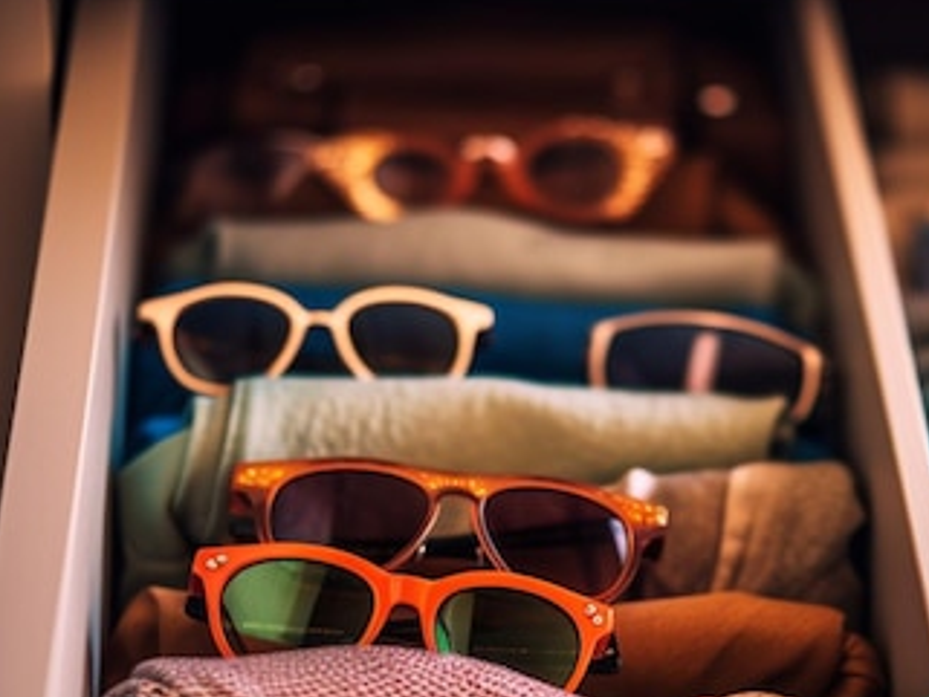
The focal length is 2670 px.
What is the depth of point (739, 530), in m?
0.93
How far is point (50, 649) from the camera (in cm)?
79.9
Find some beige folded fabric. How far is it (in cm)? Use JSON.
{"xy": [418, 435], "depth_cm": 94.5}
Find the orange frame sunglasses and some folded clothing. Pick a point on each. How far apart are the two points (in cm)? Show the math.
Orange frame sunglasses: at (415, 510), depth ≈ 90.6 cm
Folded clothing: at (643, 634), depth ≈ 89.4 cm
Difference across the image ≈ 8.8 cm
Depth difference = 90.6 - 89.4 = 1.2 cm
Total distance = √(difference across the image² + depth difference²) = √(8.8² + 1.2²) = 8.9 cm
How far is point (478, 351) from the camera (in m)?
0.99
